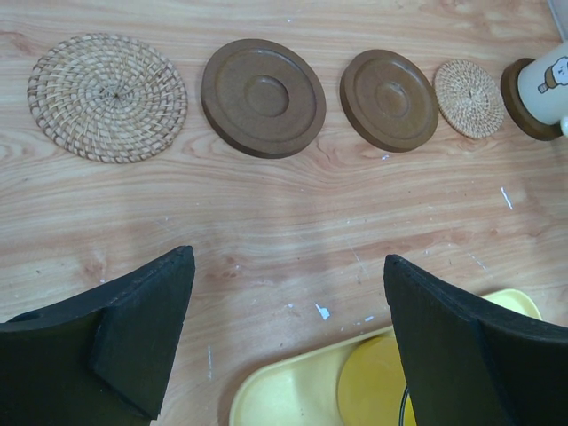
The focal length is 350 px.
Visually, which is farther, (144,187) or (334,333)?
(334,333)

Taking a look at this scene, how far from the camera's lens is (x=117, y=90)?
0.855 ft

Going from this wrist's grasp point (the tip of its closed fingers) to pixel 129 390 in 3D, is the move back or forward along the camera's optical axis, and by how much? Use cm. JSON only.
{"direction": "back", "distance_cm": 5.8}

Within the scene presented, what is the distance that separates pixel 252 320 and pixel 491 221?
0.27m

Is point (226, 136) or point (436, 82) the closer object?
point (226, 136)

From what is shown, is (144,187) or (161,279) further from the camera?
(144,187)

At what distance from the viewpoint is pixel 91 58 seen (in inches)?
10.24

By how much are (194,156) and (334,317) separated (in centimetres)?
16.9

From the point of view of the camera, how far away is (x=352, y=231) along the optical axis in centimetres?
30.3

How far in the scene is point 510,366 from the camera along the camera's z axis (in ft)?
0.21

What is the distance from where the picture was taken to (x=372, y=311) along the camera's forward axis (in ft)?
0.96

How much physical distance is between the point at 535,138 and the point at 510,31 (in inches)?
6.10

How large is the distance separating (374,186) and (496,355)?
0.865 feet

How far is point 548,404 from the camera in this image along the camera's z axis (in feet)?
0.19

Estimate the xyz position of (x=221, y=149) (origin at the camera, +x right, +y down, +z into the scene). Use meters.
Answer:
(-0.055, -0.054, 0.282)

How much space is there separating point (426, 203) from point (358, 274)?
0.350 ft

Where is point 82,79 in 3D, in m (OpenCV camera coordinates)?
(-0.153, -0.101, 0.254)

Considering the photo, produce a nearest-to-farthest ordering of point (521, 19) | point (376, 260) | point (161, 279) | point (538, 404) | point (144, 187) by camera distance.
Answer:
1. point (538, 404)
2. point (161, 279)
3. point (144, 187)
4. point (376, 260)
5. point (521, 19)

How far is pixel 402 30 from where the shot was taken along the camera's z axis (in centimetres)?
38.6

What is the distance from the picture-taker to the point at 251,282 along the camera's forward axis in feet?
0.86

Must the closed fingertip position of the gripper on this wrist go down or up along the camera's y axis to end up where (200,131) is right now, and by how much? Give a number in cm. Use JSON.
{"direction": "up", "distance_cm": 8.7}

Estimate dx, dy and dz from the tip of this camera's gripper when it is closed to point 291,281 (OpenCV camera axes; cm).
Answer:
(0.2, 3.3, 12.5)

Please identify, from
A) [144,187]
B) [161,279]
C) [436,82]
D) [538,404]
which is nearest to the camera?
[538,404]

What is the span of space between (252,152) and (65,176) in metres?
0.14

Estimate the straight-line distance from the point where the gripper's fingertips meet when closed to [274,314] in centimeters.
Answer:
12.8

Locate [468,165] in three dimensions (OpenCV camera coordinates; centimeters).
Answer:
(19.2, -5.4, 37.0)

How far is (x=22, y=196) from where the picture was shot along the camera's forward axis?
0.745ft
